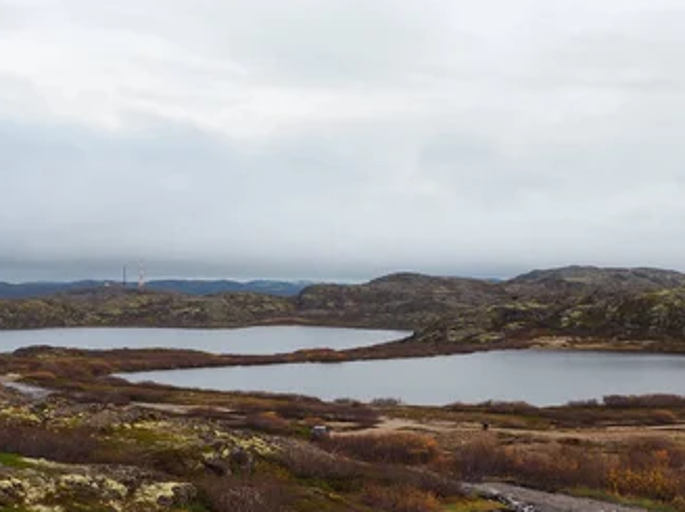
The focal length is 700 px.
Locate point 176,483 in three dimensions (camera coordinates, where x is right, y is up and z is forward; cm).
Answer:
(-393, -551, 1705)

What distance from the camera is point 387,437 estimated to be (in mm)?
44997

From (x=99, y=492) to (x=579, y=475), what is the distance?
25725 millimetres

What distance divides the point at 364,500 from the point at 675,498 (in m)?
15.0

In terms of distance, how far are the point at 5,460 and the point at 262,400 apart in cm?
6164

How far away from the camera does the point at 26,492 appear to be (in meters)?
13.6

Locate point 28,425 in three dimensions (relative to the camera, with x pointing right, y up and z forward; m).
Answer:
(-10.05, -5.54, 23.55)

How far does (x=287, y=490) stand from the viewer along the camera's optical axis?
1997 centimetres

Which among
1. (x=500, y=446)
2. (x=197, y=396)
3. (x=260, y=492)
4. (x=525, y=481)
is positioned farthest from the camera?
(x=197, y=396)

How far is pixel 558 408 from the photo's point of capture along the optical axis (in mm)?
72767

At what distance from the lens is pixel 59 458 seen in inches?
726

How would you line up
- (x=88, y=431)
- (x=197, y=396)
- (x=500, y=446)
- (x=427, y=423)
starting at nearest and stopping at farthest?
(x=88, y=431), (x=500, y=446), (x=427, y=423), (x=197, y=396)

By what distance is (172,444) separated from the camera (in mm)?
23175

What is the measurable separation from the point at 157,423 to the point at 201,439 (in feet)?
9.51

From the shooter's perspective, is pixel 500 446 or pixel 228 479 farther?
pixel 500 446

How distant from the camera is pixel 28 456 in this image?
17.8 meters

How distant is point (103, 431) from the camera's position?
24505mm

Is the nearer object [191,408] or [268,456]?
[268,456]

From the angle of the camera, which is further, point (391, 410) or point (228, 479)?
point (391, 410)

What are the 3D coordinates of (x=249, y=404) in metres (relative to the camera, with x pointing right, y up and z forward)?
(-9.12, -15.05, 70.93)

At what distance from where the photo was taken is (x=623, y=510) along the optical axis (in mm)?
26510

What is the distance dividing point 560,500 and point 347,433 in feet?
72.8

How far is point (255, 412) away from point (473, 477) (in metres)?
32.4
